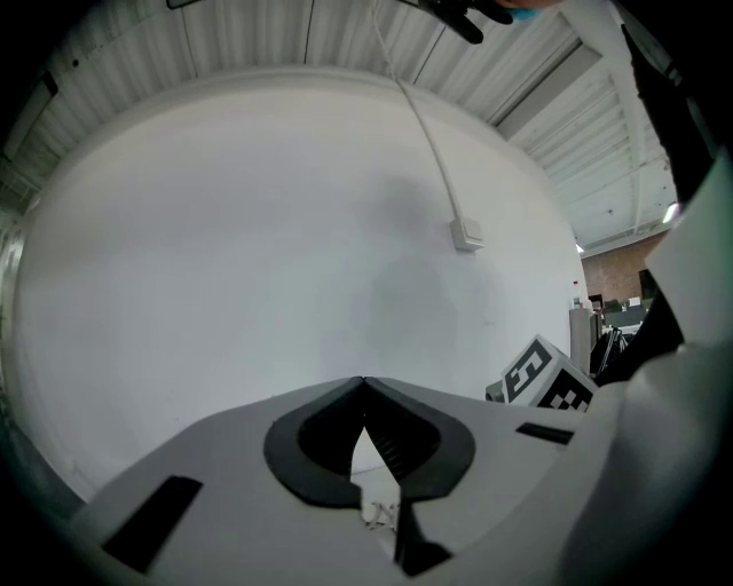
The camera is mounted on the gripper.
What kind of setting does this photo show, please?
An indoor workspace or office
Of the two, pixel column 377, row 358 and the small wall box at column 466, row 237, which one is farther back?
The small wall box at column 466, row 237.
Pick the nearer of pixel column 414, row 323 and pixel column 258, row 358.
pixel column 258, row 358
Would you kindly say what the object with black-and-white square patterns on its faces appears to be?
It appears to be a cube with printed fiducial markers on its sides.
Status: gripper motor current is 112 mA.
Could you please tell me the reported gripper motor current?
112 mA
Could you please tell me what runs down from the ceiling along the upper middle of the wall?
It is a thin, pale cable or conduit.
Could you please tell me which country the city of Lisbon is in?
Lisbon is in Portugal.
